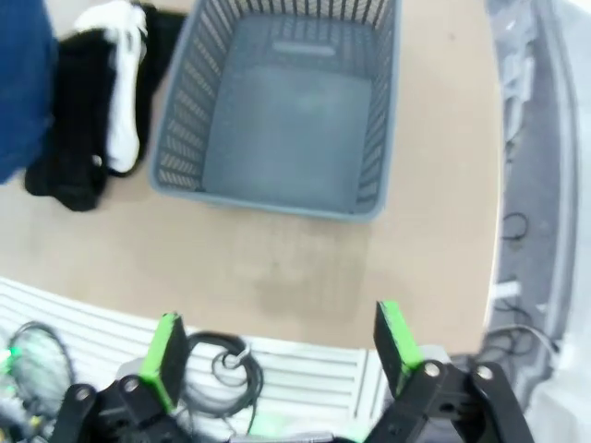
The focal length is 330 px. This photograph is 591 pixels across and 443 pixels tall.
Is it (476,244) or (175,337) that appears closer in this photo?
(175,337)

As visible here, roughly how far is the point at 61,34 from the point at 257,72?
0.428 metres

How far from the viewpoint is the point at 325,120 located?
0.410 m

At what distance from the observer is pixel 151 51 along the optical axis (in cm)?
39.7

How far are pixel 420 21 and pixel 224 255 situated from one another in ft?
1.436

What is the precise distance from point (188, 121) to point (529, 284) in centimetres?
150.9

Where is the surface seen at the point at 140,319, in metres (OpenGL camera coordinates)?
(-0.291, -0.171, -0.572)

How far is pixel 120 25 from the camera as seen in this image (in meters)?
0.352

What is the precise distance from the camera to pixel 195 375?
0.562 m

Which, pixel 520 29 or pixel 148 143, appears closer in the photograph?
pixel 148 143

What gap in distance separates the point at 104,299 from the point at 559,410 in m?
1.632

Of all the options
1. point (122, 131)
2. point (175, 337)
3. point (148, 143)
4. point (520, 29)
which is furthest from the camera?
point (520, 29)

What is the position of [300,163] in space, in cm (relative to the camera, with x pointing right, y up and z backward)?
(0.6, 8.1, -41.1)

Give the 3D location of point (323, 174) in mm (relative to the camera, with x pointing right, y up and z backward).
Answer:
(34, 67, -409)

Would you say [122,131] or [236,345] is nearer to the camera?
[122,131]

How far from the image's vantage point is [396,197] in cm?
40.7

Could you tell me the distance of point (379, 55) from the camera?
35.8cm

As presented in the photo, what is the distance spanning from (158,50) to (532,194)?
1515 mm

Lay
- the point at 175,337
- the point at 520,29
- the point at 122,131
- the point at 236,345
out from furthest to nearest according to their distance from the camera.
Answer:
the point at 520,29 > the point at 236,345 > the point at 122,131 > the point at 175,337

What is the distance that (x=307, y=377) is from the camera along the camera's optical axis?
0.554m

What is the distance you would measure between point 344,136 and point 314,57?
0.392 ft

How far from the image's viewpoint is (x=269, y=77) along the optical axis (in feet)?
1.362

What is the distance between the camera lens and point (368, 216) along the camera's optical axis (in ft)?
0.936
